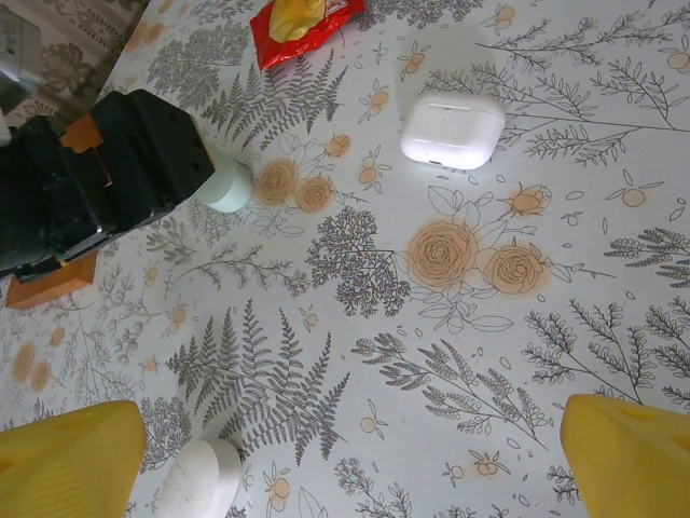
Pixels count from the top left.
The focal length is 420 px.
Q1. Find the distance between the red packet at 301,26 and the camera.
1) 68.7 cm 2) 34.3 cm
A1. 2

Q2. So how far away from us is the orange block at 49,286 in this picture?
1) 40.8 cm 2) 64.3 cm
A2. 1

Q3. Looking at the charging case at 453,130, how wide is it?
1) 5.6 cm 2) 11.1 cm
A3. 1

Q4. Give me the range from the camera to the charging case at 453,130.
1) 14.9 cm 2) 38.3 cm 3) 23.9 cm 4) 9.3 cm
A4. 3

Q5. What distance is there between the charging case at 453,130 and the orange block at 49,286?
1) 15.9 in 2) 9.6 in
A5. 1

